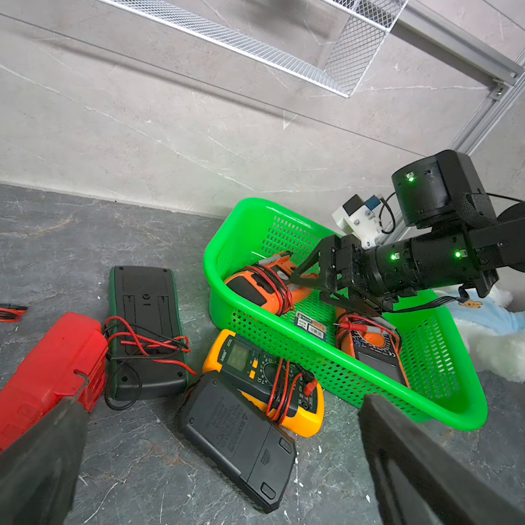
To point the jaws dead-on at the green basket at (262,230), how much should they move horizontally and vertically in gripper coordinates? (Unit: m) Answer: right: 0.072m, down: 0.120m
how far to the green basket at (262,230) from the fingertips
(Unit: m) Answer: 0.448m
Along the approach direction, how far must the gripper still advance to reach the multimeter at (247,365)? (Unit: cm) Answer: 18.8cm
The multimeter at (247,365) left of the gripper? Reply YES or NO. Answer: NO
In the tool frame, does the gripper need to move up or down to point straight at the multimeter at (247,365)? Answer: down
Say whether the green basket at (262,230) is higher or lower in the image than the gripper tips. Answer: higher
